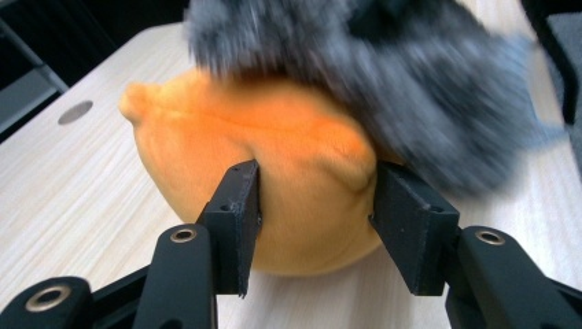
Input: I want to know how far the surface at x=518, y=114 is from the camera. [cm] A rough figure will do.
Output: The estimated depth of the surface at x=518, y=114 from the camera is 8 cm.
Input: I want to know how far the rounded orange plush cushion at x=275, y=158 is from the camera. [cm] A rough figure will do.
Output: The estimated depth of the rounded orange plush cushion at x=275, y=158 from the camera is 9 cm.
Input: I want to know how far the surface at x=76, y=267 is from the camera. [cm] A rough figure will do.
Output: The estimated depth of the surface at x=76, y=267 from the camera is 22 cm.
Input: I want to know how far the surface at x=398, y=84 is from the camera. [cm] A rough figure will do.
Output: The estimated depth of the surface at x=398, y=84 from the camera is 9 cm.
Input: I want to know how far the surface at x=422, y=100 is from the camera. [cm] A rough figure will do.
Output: The estimated depth of the surface at x=422, y=100 from the camera is 8 cm.
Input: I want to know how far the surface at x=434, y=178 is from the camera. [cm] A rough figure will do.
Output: The estimated depth of the surface at x=434, y=178 from the camera is 7 cm.
